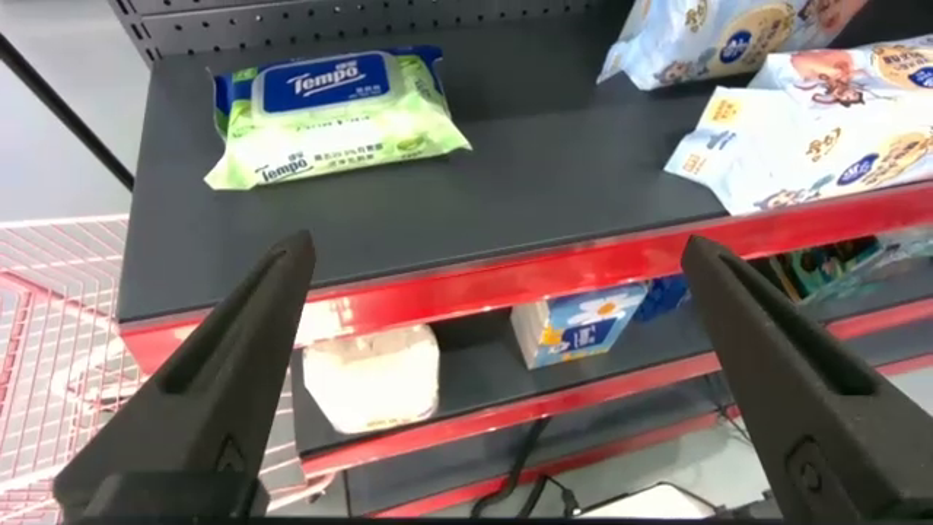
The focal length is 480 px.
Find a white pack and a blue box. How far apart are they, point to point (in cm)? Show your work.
White pack: pixel (372, 379), depth ≈ 58.0 cm
Blue box: pixel (583, 323), depth ≈ 64.1 cm
Difference across the image ≈ 27.7 cm
Depth difference = 64.1 − 58.0 = 6.1 cm
Distance = √(difference across the image² + depth difference²) = √(27.7² + 6.1²) = 28.4 cm
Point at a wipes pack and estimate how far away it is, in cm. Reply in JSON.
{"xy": [336, 117], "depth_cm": 36.0}
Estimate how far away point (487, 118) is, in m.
0.441
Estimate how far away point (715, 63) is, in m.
0.452
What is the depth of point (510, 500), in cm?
104.8
